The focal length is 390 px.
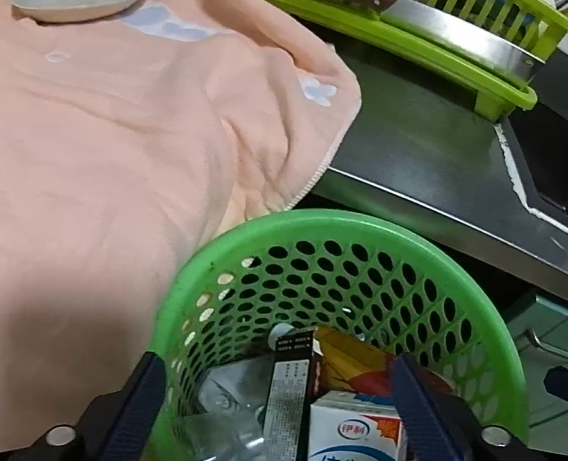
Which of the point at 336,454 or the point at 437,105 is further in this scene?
the point at 437,105

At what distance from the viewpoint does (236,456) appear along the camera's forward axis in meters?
0.25

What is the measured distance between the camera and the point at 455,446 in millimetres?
71

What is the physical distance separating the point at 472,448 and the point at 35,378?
0.17 meters

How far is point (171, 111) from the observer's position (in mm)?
241

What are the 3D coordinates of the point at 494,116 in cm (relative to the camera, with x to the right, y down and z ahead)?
(27.2, -15.2, 43.0)

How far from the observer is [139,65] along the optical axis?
0.30 metres

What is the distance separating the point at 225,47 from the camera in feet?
1.10

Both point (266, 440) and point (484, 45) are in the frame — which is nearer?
point (266, 440)

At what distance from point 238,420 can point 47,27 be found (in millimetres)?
443

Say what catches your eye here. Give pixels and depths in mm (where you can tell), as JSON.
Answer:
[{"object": "clear plastic cup", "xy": [223, 440]}, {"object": "green basket", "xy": [214, 262], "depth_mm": 244}, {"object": "dark slim box", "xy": [292, 412], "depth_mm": 269}, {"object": "peach towel", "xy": [27, 156], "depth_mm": 210}]

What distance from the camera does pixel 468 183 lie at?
324 mm

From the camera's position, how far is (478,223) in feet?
0.95

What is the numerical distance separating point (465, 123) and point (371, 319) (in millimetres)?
254

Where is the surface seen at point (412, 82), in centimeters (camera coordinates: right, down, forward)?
(15.8, -18.5, 43.5)

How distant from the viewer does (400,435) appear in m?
0.21

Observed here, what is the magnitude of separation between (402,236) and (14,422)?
0.28 m

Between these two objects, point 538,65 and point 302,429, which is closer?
point 302,429
